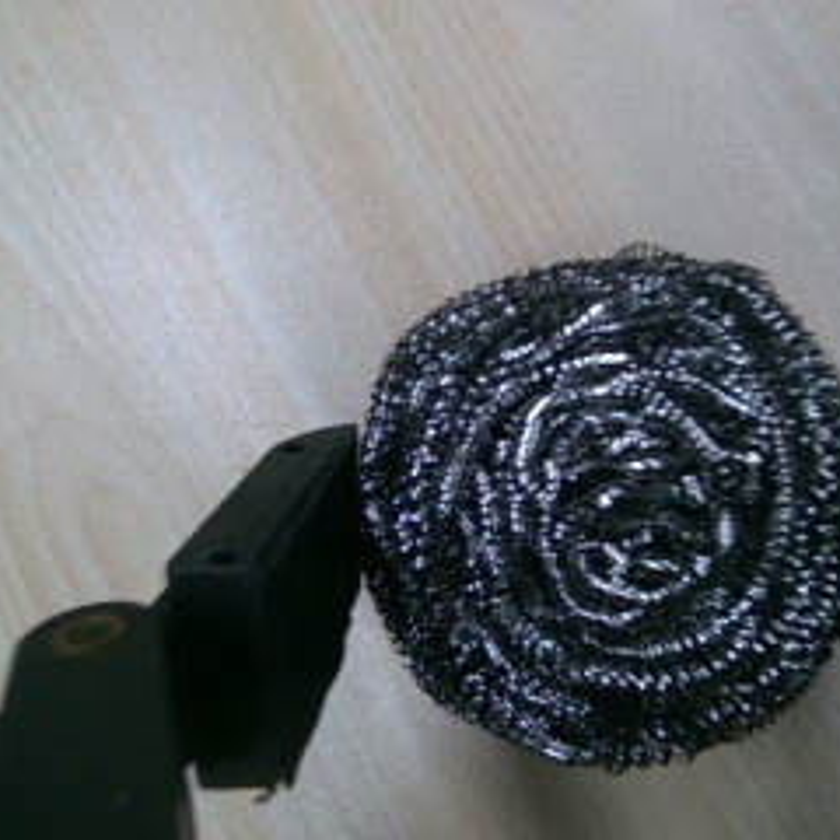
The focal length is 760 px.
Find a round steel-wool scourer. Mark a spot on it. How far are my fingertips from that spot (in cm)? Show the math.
Where the fingertips would meet: pixel (573, 463), depth ~ 11.2 cm
Round steel-wool scourer: pixel (614, 474), depth ~ 7.1 cm
Ahead = object depth - fingertip depth = 7.1 - 11.2 = -4.1 cm
Right of the fingertips ~ 0.1 cm
Down from the fingertips ~ -0.1 cm
Distance = sqrt(ahead**2 + right**2 + down**2) = sqrt((-4.1)**2 + 0.1**2 + (-0.1)**2) = 4.1 cm
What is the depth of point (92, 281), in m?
0.122
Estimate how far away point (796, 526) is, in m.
0.073
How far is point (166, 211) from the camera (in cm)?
12.1
